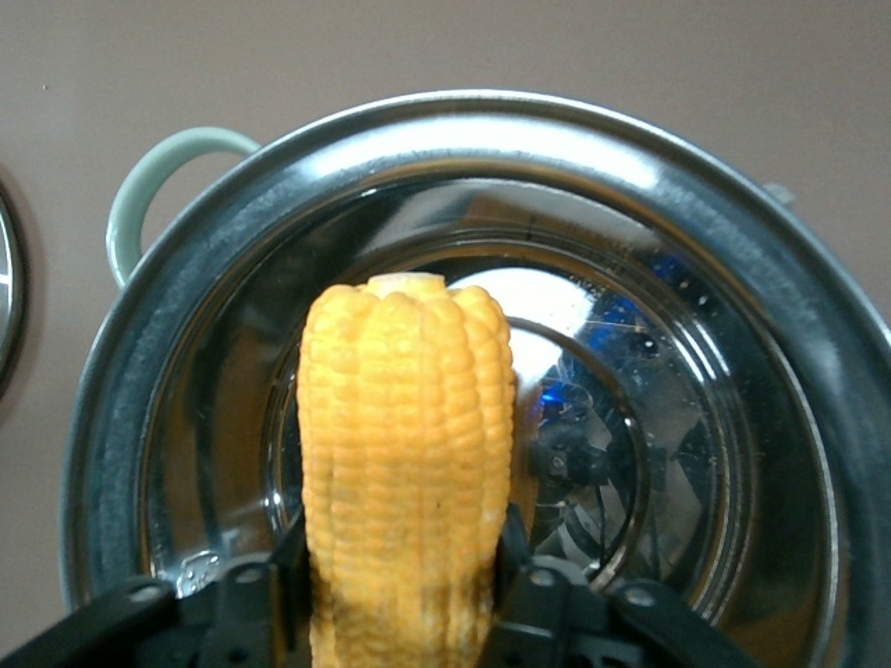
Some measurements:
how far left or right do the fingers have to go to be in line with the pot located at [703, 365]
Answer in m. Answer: right: 0.100
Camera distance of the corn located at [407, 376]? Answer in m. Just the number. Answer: 0.116
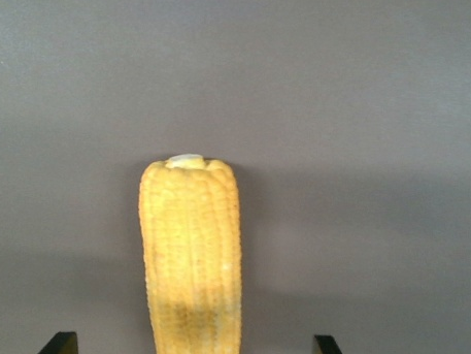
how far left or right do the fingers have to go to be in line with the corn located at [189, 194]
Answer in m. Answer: left: 0.006
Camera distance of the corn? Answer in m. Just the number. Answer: 0.188
